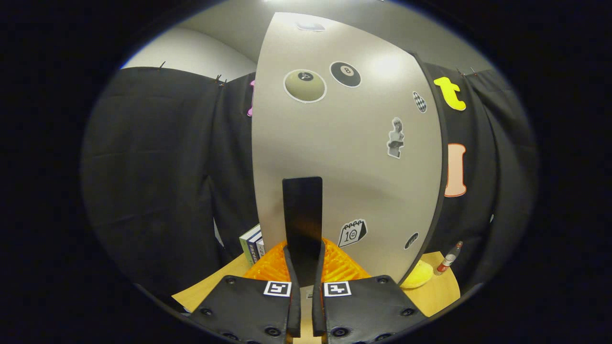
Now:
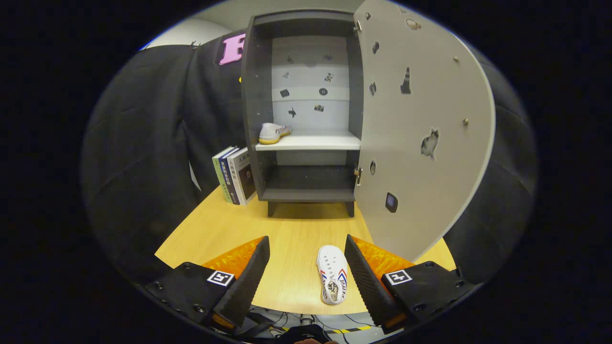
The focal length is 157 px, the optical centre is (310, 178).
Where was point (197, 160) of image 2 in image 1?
[222, 221]
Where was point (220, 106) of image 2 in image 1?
[249, 170]
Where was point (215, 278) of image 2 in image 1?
on the gripper
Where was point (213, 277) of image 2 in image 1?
on the gripper
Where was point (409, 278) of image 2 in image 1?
on the gripper
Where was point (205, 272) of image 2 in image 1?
on the gripper
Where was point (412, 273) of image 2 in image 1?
on the gripper
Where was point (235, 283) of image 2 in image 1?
on the gripper
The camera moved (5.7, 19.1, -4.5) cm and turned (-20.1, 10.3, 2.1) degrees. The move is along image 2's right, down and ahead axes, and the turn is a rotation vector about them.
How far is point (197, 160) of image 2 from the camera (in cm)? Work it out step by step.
In image 1: (222, 221)
Lens distortion: too large to triangulate
Estimated depth ≈ 91.1 cm
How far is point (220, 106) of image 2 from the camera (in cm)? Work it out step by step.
In image 1: (249, 170)
Lens distortion: too large to triangulate
Estimated depth ≈ 75.6 cm
